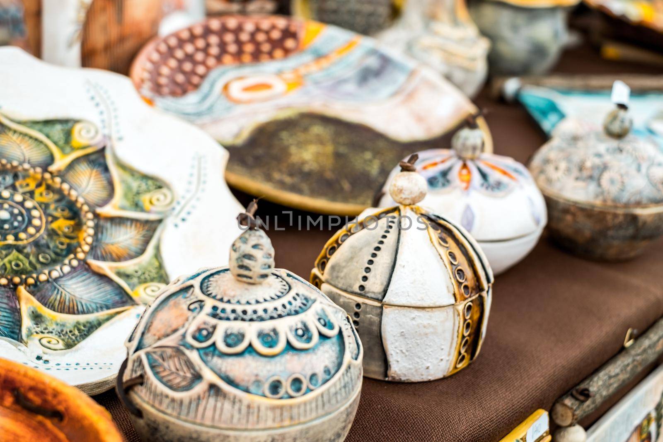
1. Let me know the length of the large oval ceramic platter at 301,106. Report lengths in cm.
31.3
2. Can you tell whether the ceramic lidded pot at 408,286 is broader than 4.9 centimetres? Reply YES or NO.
YES
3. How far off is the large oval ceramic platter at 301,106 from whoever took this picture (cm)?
89.5
